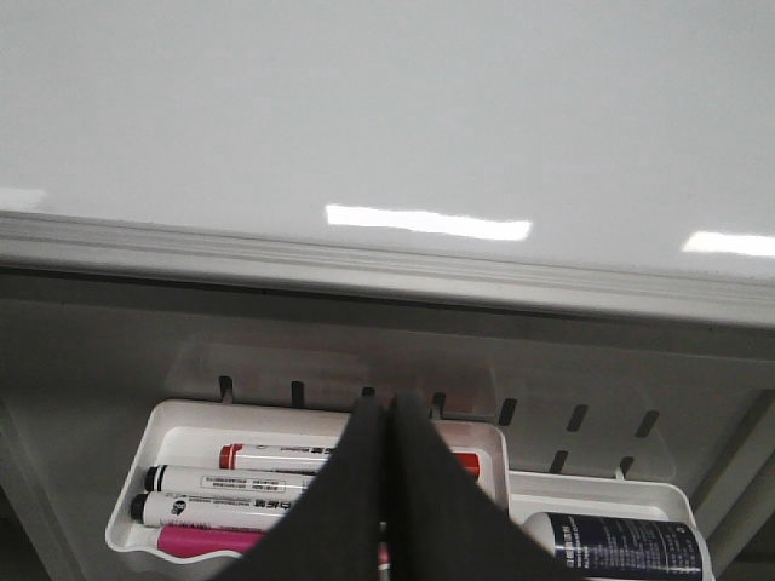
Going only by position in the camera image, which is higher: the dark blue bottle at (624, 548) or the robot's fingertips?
the robot's fingertips
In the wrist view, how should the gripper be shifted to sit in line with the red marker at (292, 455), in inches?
left by 2.1; down by 5.5
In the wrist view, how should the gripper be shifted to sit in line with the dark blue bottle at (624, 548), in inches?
right by 5.0; down by 7.1
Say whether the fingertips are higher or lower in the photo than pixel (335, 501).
higher
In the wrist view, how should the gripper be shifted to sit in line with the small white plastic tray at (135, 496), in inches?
left by 5.1; down by 5.6
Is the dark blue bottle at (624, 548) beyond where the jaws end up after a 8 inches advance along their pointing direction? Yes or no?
no
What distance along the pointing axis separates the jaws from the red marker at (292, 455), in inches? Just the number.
7.0
